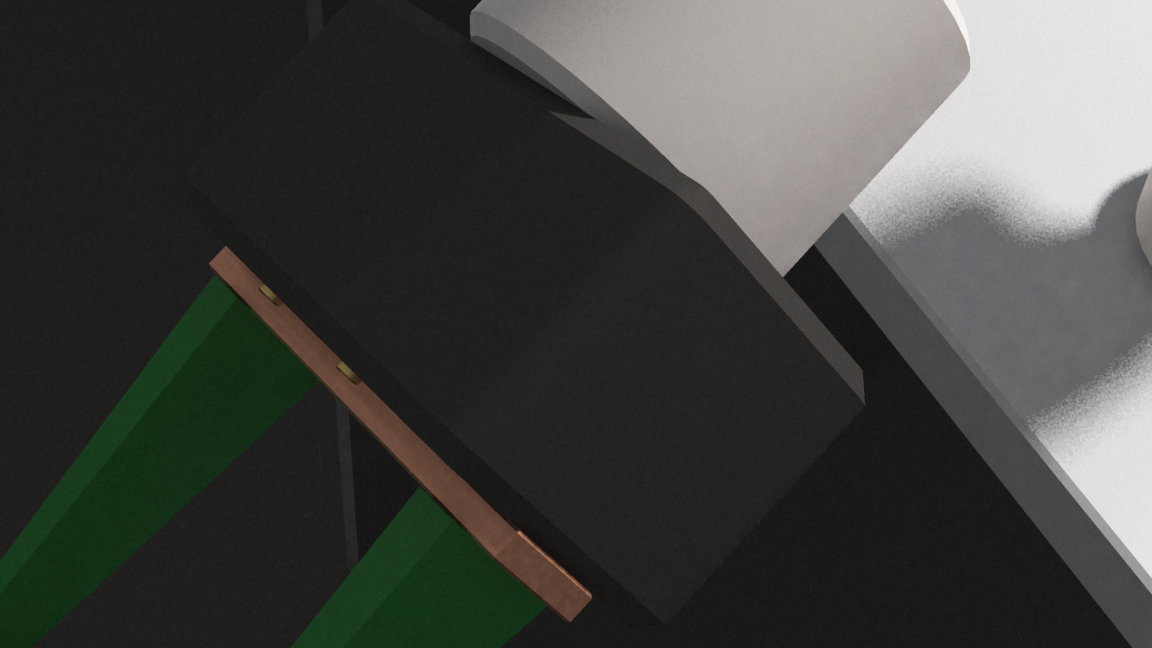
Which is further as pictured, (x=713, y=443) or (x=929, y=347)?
(x=929, y=347)

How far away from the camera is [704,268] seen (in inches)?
12.63

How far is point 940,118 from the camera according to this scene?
67.9cm

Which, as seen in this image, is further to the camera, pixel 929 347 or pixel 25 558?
pixel 929 347

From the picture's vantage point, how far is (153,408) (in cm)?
40.1

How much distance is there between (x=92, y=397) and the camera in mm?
1563

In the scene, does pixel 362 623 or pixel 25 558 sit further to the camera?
pixel 25 558

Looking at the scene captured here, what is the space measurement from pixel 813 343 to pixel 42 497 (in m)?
1.25

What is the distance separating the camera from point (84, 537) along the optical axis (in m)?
0.40

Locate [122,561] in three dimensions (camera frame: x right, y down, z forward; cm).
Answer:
(-8.7, 4.5, 41.0)

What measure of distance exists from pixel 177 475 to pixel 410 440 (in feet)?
0.25

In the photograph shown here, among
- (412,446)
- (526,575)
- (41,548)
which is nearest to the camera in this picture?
(526,575)

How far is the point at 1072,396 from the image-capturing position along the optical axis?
24.17 inches

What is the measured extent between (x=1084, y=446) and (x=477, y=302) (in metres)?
0.32

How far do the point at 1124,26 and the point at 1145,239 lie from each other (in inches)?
3.92

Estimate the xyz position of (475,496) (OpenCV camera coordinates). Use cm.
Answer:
(-1.6, 2.7, 33.4)

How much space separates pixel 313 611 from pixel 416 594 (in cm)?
115.2

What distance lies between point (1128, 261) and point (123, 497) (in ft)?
1.16

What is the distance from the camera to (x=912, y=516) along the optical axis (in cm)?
153.3

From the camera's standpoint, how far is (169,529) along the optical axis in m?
1.50

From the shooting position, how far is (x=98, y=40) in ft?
5.85

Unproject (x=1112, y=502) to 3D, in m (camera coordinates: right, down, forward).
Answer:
(0.148, 0.049, 0.592)

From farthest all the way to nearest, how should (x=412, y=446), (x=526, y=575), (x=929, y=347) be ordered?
(x=929, y=347) > (x=412, y=446) > (x=526, y=575)
